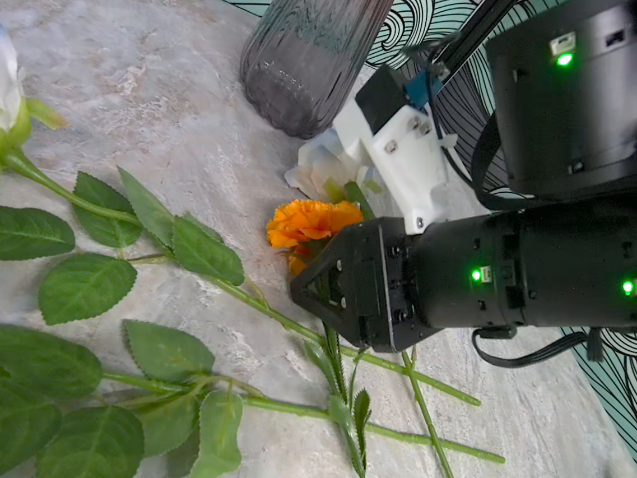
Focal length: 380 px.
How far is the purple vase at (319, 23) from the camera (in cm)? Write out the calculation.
Actual span ≈ 8.8 cm
Edges: (273, 1), (369, 48)
Span in pixels = √((369 - 273)² + (48 - 1)²) = 107 px
Depth = focal length · actual span / span in pixels = 380 · 8.8 / 107 = 31.3 cm
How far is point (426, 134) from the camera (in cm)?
24.1
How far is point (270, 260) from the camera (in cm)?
28.3
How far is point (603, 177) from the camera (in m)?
0.137
